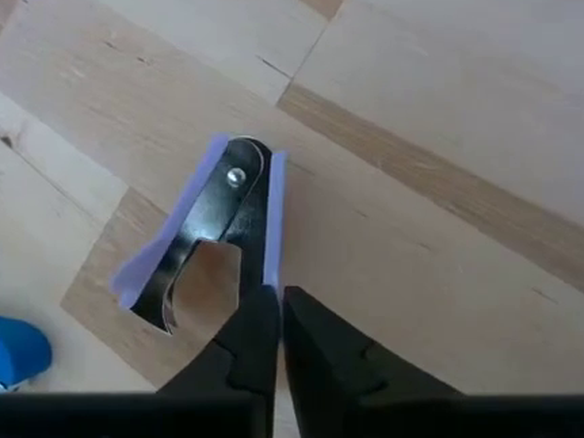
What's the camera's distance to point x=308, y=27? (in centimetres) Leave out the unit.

12.6

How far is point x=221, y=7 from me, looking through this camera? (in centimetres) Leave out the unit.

13.0

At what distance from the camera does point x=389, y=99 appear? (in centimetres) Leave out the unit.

12.2

